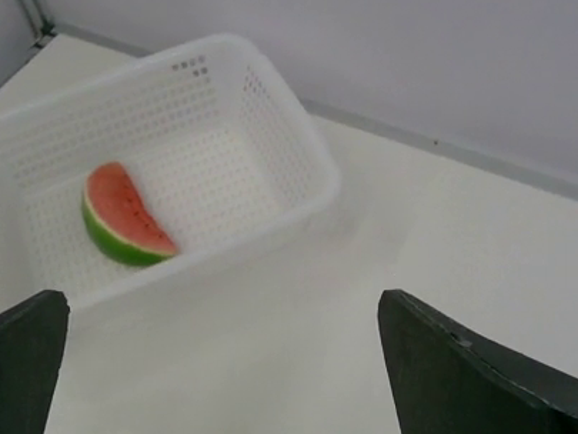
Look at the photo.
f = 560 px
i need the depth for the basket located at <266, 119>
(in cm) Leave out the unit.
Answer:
60.6
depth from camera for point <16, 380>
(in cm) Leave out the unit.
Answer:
10.8
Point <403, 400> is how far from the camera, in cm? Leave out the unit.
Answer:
13.3
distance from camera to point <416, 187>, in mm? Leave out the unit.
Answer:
615
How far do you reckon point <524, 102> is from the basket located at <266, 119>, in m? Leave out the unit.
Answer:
0.254
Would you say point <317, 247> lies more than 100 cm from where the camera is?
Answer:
No.
